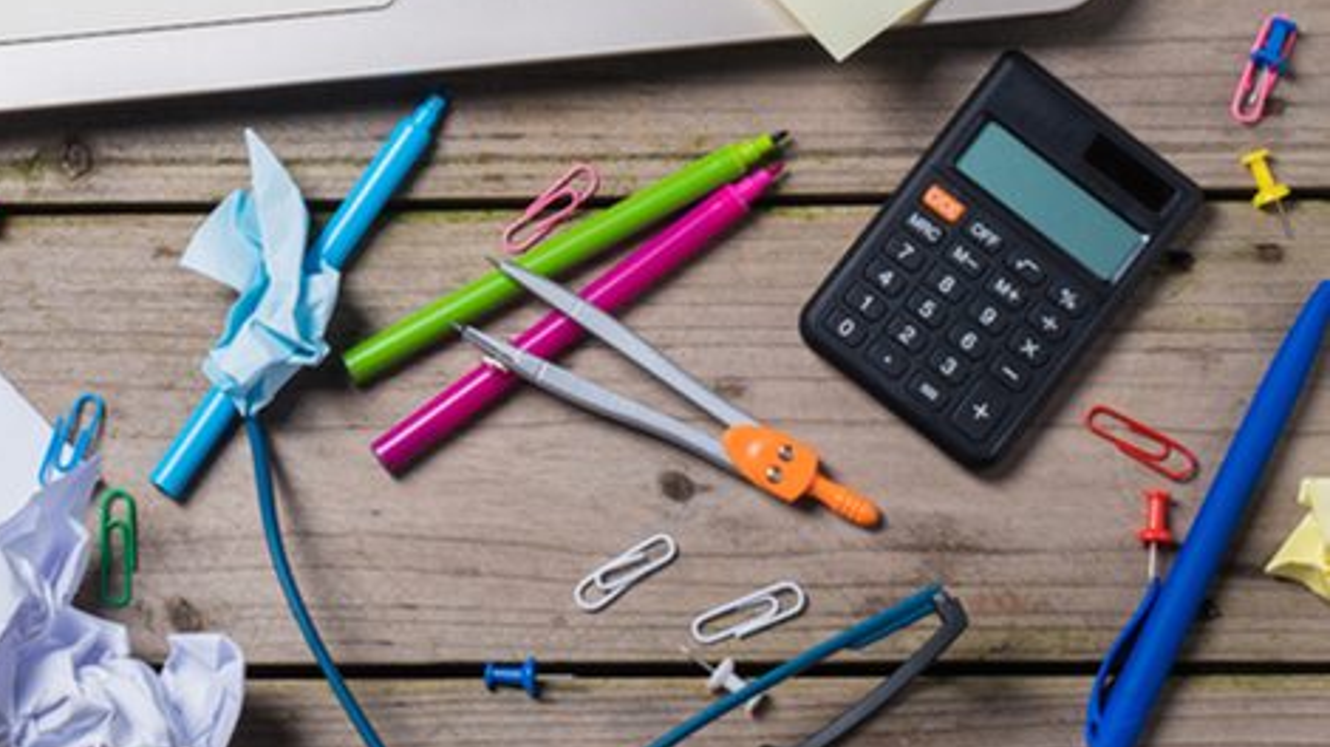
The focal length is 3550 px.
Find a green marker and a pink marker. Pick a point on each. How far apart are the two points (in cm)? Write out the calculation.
Green marker: at (558, 256), depth: about 89.0 cm
Pink marker: at (570, 332), depth: about 89.2 cm
Gap in the image plane: about 2.0 cm
Depth gap = 89.2 - 89.0 = 0.2 cm
Distance = sqrt(gap in the image plane^2 + depth gap^2) = sqrt(2.0^2 + 0.2^2) = 2.0 cm
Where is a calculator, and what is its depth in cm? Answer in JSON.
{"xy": [997, 261], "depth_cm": 87.9}
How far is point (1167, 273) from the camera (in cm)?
88.9
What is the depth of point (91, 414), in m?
0.894
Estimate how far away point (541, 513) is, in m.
0.889
